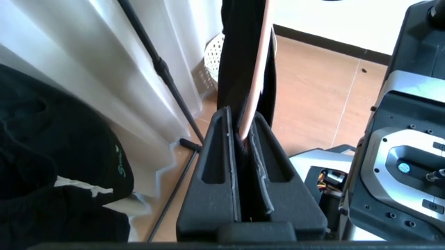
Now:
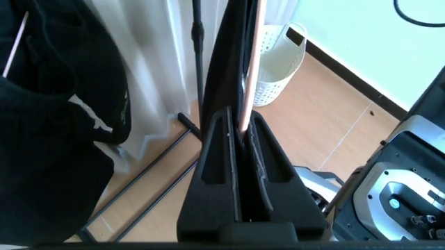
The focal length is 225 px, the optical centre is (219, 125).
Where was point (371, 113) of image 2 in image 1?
[363, 71]
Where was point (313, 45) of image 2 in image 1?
[285, 27]
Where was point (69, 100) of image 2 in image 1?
[55, 185]
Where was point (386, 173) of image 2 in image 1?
[385, 140]
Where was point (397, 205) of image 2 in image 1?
[407, 168]
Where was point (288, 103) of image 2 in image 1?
[279, 91]
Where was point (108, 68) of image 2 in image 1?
[89, 133]
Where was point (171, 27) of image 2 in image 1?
[137, 68]
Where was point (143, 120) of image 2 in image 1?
[147, 159]
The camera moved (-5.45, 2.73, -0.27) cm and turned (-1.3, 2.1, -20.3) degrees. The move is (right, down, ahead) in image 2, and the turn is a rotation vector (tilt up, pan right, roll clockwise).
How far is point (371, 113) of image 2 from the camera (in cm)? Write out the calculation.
Match in image 1: (363, 71)
Lens distortion: small
Without the rotation = (363, 71) rotated by (1.3, -2.1, 20.3) degrees = (363, 118)
Shift in x = 363 - 371 = -8 px, too small to triangulate
Depth by eye: about 148.8 cm
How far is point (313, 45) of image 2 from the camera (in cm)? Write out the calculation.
Match in image 1: (285, 27)
Lens distortion: small
Without the rotation = (285, 27) rotated by (1.3, -2.1, 20.3) degrees = (307, 50)
Shift in x = 307 - 313 = -6 px, too small to triangulate
Depth by eye: about 160.7 cm
